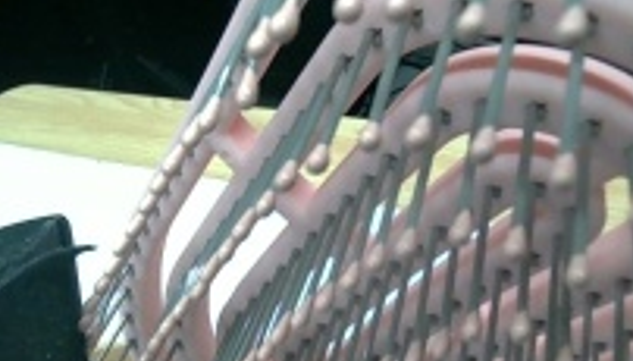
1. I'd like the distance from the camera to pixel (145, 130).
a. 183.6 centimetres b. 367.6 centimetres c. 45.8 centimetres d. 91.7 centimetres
c
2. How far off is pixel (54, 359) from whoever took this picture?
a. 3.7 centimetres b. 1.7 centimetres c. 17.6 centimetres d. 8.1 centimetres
d
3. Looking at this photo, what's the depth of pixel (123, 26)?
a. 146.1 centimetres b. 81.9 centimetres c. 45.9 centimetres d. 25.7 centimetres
a
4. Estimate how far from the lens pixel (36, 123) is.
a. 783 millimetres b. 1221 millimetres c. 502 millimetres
c
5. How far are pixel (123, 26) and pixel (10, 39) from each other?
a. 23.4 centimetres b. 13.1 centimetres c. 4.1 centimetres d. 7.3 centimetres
a
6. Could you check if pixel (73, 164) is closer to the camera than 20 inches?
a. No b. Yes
b
